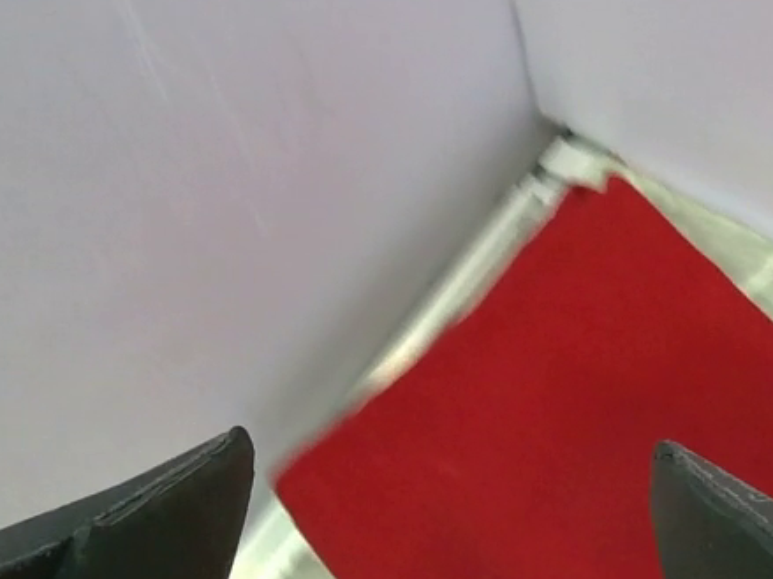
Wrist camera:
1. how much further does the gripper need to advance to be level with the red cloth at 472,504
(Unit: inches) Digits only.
3.1
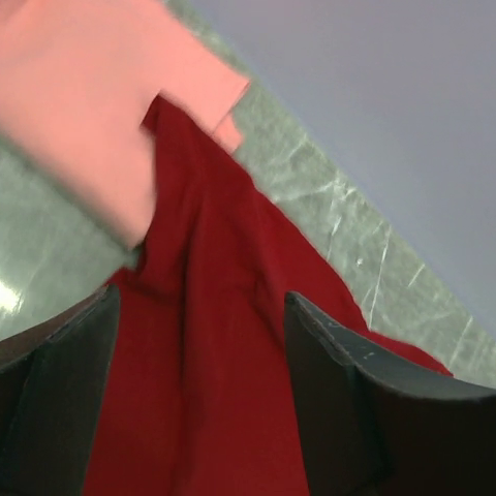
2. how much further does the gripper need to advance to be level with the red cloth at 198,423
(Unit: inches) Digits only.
1.3
